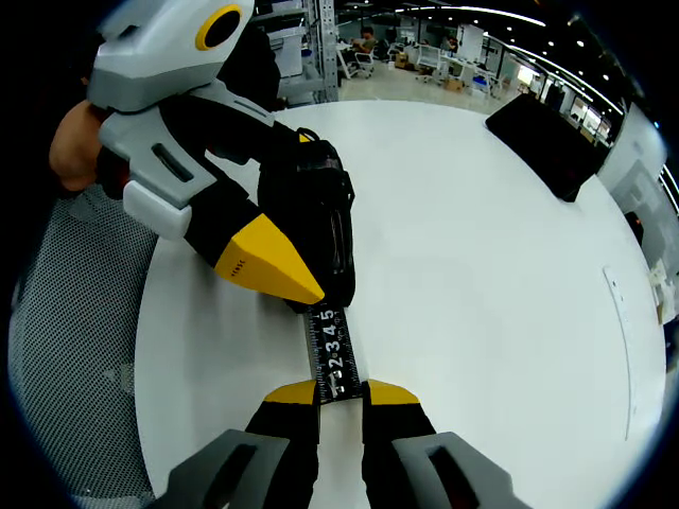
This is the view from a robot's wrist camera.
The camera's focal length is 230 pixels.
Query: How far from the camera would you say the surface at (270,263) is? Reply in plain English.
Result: That's 9.4 cm.
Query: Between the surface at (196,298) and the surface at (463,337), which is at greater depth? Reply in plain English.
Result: The more distant is the surface at (196,298).
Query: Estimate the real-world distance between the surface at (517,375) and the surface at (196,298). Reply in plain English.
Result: roughly 26.6 cm
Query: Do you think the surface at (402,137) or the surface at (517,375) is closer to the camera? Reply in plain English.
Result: The nearer one is the surface at (517,375).
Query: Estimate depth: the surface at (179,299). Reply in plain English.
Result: Depth: 15.9 cm.
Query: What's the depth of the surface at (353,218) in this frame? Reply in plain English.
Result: Close to 19.7 cm.
